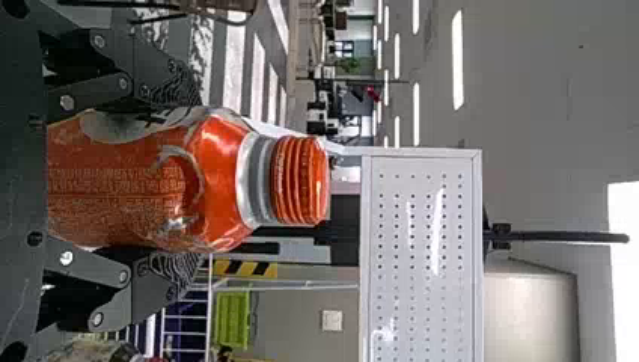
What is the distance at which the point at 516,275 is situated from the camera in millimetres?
2092

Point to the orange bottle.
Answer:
(158,187)

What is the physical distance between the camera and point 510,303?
2.069 metres

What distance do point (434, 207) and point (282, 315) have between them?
6.193 feet

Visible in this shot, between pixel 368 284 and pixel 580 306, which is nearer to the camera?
pixel 368 284

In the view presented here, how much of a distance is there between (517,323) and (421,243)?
2.068 metres

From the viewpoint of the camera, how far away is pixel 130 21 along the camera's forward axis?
5.987 feet

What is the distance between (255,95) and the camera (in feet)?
14.698

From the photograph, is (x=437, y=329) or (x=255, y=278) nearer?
(x=437, y=329)

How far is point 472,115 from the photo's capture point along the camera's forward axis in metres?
3.848

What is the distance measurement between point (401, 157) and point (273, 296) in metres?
1.875

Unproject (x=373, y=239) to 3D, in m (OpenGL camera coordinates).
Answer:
(0.084, -0.094, -0.516)

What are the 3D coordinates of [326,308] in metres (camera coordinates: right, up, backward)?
(0.043, -0.839, -2.124)

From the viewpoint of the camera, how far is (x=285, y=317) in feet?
7.007

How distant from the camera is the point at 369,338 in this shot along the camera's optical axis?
20.35 inches

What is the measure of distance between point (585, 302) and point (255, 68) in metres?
4.217

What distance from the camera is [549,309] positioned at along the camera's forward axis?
6.713ft
